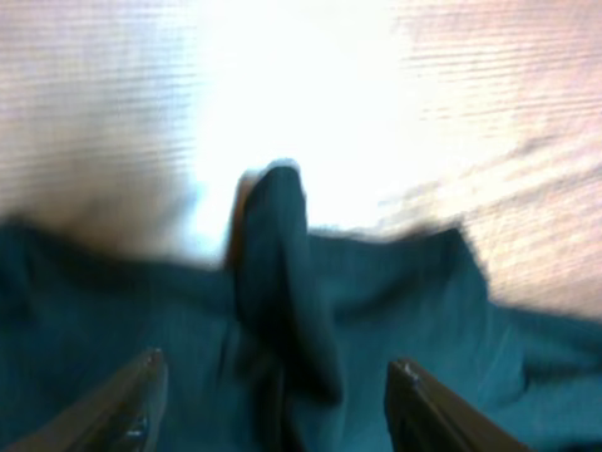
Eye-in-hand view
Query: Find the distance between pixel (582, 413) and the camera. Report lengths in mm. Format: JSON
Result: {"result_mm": 254}
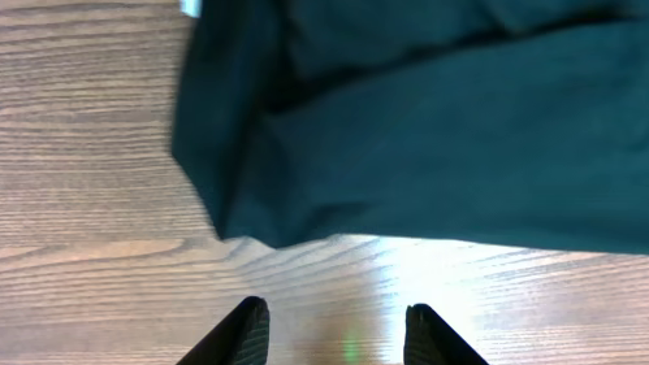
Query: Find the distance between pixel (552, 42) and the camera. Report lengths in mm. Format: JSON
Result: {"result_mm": 182}
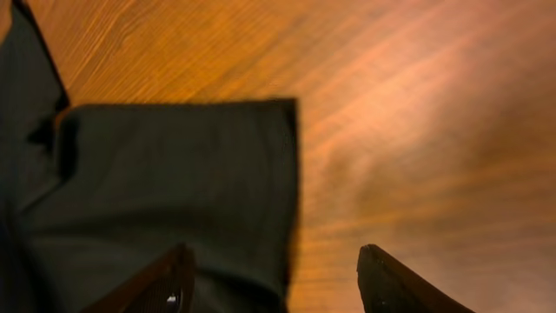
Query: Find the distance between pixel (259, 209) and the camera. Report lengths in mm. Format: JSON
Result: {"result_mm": 200}
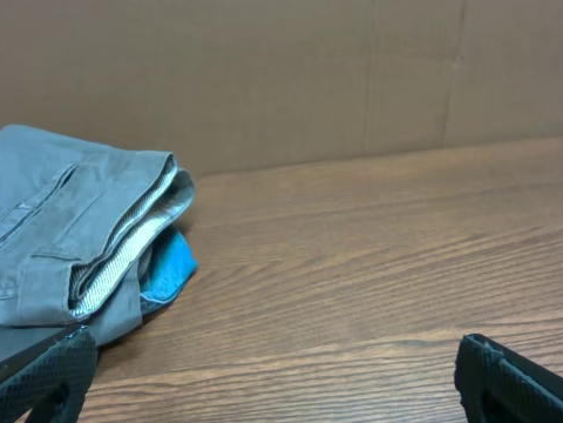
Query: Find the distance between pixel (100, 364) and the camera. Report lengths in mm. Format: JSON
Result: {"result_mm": 300}
